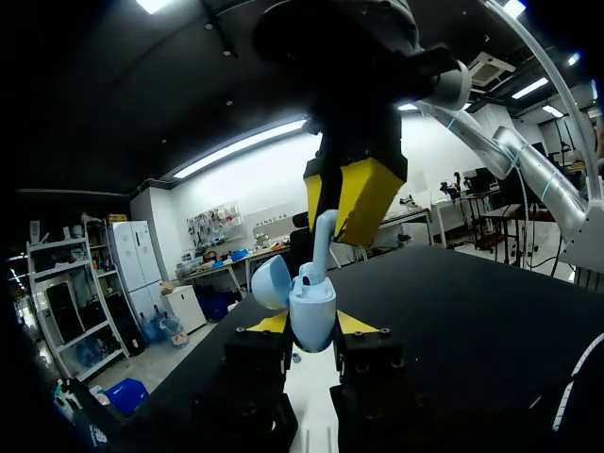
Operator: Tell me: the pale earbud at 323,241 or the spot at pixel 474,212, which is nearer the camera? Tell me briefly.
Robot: The pale earbud at 323,241 is closest.
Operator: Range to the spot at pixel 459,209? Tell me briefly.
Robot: That's 3.10 metres.
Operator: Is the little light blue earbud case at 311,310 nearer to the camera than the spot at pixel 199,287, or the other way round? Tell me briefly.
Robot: the little light blue earbud case at 311,310
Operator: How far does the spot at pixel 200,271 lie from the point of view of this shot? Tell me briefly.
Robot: Looks like 2.71 metres.
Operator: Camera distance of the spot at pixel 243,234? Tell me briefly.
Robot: It's 3.22 metres away.
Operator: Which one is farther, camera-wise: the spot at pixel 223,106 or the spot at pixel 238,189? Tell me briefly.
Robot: The spot at pixel 238,189 lies farther out.
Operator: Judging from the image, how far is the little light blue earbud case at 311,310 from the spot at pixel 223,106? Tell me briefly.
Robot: I get 3.53 metres.
